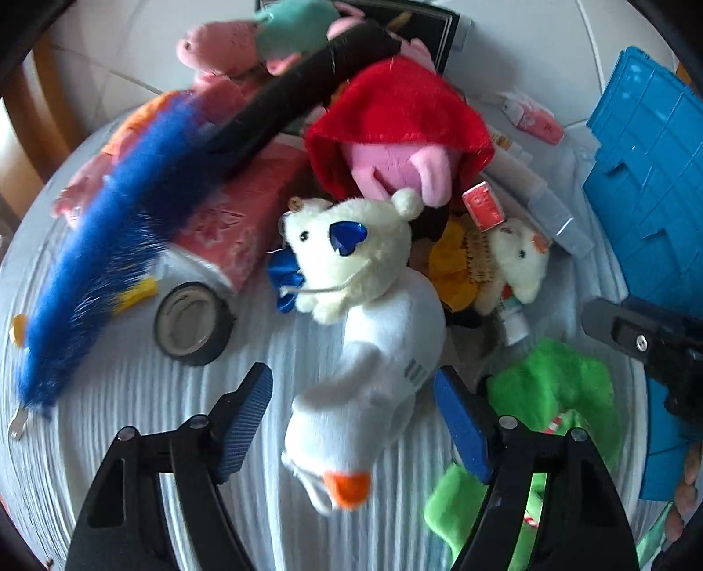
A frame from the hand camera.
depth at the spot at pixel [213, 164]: 0.13m
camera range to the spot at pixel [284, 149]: 0.17m
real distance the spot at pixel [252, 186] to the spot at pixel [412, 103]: 0.11m
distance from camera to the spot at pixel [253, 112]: 0.13m
